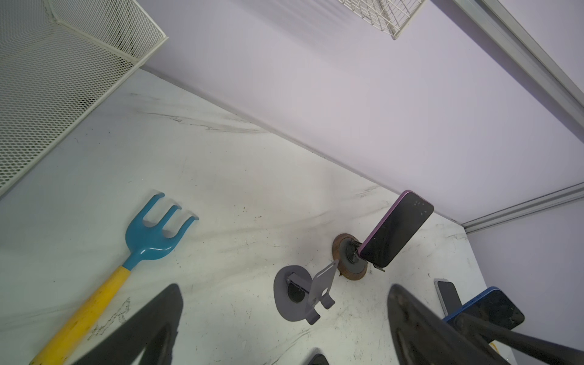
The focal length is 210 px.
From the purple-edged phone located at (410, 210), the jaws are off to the left as seen in the photo.
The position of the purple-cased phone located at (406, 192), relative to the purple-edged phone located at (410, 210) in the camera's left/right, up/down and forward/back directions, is 1.3 cm left, 3.2 cm up and 1.0 cm back.
